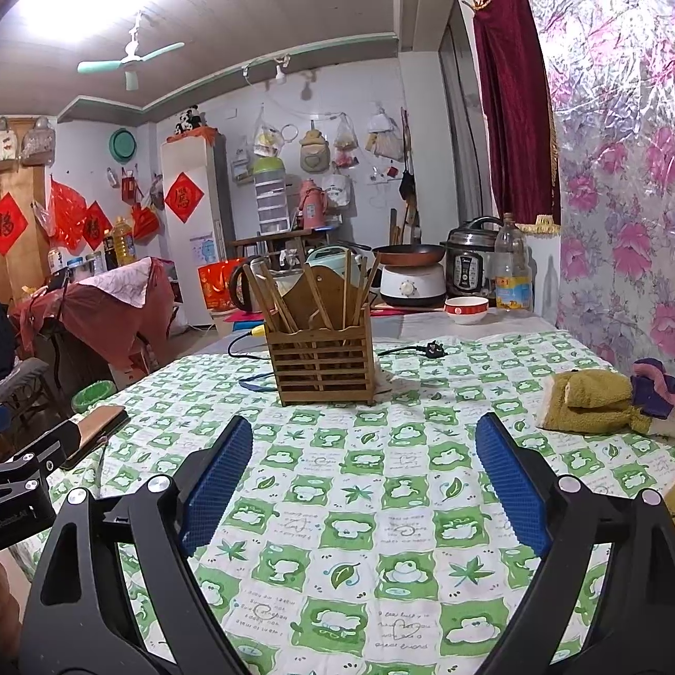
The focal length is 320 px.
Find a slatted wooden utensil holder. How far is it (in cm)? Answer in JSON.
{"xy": [319, 364], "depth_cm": 44.9}
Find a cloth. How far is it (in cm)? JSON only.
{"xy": [351, 455], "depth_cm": 33.8}
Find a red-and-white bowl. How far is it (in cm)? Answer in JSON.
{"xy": [466, 310], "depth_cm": 79.4}
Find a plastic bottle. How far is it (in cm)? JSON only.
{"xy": [512, 272], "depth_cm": 83.0}
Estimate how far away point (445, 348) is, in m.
0.63
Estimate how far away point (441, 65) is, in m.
1.79
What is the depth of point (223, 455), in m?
0.09
